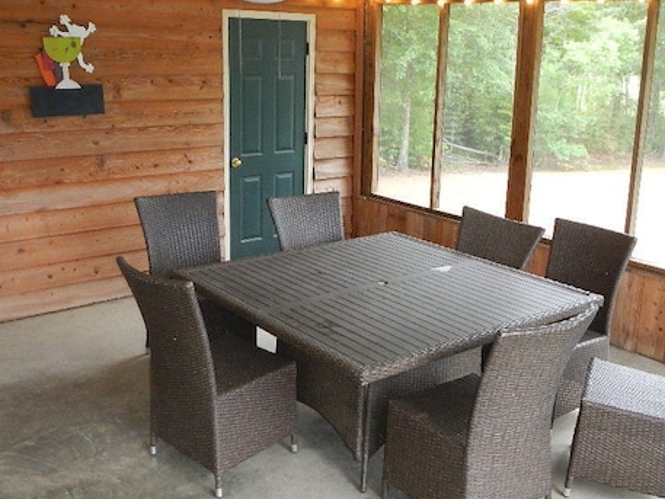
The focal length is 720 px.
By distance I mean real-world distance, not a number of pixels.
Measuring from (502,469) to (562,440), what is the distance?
0.93 m

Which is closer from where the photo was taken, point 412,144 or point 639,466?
point 639,466

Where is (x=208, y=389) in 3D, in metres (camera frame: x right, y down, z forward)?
(-0.48, 0.54, 2.82)

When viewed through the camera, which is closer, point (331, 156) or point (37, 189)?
point (37, 189)

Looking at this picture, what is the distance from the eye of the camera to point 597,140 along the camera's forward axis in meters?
4.73

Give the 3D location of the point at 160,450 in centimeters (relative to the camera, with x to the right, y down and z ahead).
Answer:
(-77, 90, 329)

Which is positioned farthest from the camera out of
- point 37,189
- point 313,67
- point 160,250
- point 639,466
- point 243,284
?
point 313,67

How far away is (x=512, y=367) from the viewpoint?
239cm

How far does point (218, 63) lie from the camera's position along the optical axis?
535 centimetres

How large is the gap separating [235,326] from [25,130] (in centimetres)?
204

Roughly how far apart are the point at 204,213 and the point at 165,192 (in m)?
1.23

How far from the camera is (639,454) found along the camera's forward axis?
2818 millimetres

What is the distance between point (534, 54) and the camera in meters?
4.87

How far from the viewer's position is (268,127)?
5.79 meters

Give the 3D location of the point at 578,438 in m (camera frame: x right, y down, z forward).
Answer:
(0.99, 0.76, 2.89)

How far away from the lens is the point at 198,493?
2.98 m

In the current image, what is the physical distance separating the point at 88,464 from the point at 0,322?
2020mm

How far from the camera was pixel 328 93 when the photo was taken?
6.10 meters

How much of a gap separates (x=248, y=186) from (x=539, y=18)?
8.40ft

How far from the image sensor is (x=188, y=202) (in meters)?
4.17

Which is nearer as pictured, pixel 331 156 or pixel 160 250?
pixel 160 250

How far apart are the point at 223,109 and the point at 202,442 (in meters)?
3.14

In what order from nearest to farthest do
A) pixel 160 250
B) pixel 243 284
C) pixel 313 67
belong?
pixel 243 284
pixel 160 250
pixel 313 67
